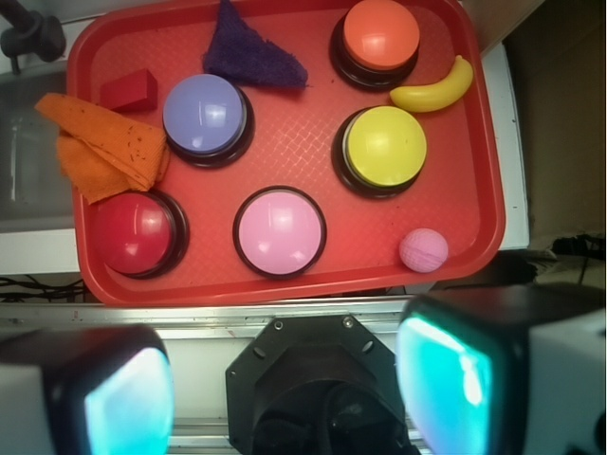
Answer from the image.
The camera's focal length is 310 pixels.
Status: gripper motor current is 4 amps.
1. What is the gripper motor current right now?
The gripper motor current is 4 amps.
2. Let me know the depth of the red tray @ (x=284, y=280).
Approximately 11.9 inches
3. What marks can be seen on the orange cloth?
The orange cloth has small dark specks scattered over it.
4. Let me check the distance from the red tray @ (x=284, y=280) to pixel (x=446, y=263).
Approximately 6.4 inches
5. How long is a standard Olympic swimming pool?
A standard Olympic swimming pool is 50 metres long.
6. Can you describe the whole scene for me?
A red tray holds five round push buttons in red, blue, pink, yellow and orange, along with two cloths, a red block, a toy banana and a small pink ball. Part of a grey sink with a dark tap is visible at the upper left. The gripper's dark fingers, with glowing blue-green surfaces, show at the bottom of the view.
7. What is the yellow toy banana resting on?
The red tray.
